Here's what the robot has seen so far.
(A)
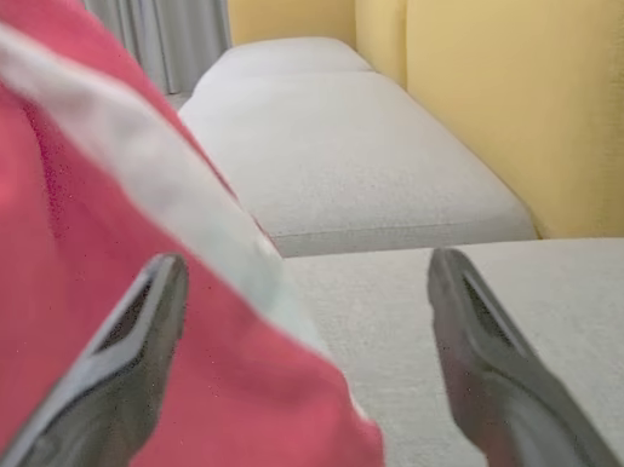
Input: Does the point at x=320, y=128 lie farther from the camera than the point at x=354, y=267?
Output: Yes
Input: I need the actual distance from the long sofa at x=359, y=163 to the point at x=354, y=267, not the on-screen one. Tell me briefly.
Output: Around 0.328 m, point to point.
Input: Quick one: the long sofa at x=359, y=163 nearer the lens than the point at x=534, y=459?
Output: No
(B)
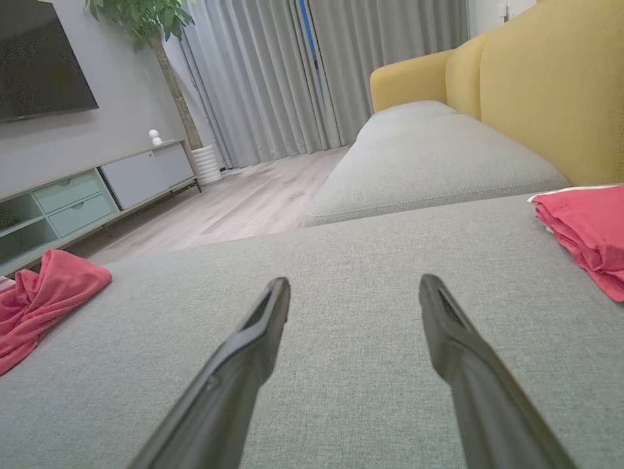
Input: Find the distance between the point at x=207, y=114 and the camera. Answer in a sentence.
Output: I'd estimate 4.077 m.
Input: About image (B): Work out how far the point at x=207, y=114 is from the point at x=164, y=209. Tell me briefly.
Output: 1.646 m
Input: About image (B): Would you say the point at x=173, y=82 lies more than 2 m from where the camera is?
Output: Yes
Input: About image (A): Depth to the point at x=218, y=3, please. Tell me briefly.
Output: Roughly 3.593 m.
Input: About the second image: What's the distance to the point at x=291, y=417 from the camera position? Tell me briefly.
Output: 0.202 m or so.
